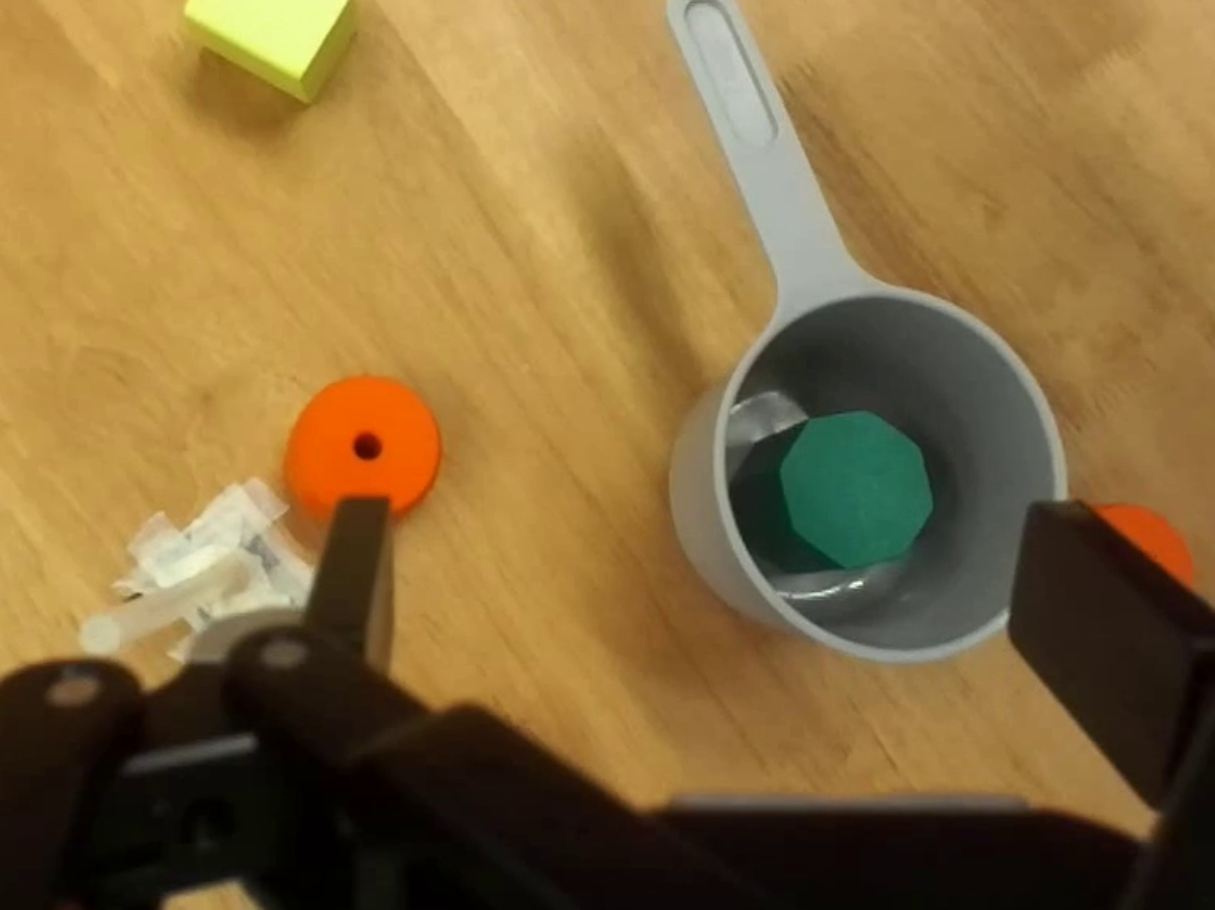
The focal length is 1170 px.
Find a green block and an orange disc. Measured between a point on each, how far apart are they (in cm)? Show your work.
Green block: at (829, 481), depth ≈ 28.0 cm
Orange disc: at (368, 438), depth ≈ 29.4 cm
Offset across the image ≈ 11.2 cm
Depth offset = 29.4 - 28.0 = 1.4 cm
Straight-line distance = sqrt(offset across the image^2 + depth offset^2) = sqrt(11.2^2 + 1.4^2) = 11.3 cm
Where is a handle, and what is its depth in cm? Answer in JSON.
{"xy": [815, 265], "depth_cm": 26.8}
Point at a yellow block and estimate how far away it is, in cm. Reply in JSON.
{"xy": [267, 7], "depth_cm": 29.6}
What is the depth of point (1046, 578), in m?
0.152
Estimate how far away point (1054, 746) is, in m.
0.324
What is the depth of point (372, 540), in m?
0.141
